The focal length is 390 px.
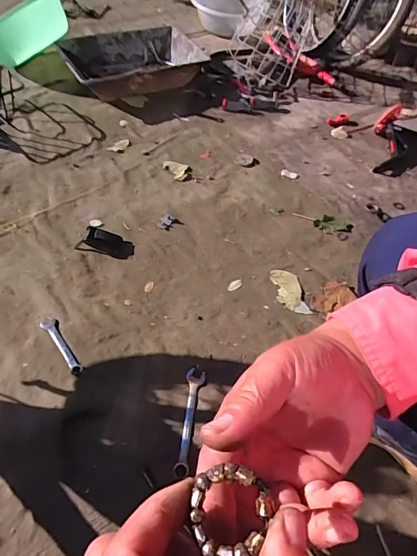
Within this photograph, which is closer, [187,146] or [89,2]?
[187,146]

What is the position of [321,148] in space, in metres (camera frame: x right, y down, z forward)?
(0.364, -0.417, 1.257)

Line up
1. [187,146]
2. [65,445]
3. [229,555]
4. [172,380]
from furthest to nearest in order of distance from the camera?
1. [187,146]
2. [172,380]
3. [65,445]
4. [229,555]

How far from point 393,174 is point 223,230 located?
562mm

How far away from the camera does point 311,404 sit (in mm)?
221

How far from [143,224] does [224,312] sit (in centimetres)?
33.0

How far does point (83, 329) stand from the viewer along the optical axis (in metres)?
0.79

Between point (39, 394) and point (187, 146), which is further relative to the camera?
point (187, 146)

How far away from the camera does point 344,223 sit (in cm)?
103.0

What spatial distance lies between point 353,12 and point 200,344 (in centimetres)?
125.9

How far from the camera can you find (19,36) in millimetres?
1300

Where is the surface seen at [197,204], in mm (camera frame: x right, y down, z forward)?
(-31, -201, 1074)

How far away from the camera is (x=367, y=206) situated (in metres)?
1.07

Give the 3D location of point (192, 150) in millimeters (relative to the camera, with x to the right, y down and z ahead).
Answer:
(-51, -399, 1227)

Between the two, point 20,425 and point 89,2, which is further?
point 89,2

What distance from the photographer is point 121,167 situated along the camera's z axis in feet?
3.76

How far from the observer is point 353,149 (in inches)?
49.16

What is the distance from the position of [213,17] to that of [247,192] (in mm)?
970

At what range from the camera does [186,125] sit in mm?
1294

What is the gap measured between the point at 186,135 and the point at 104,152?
0.893ft

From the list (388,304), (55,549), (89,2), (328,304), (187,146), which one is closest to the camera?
(388,304)

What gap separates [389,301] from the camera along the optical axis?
270 millimetres

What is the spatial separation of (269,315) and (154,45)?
1.25 metres
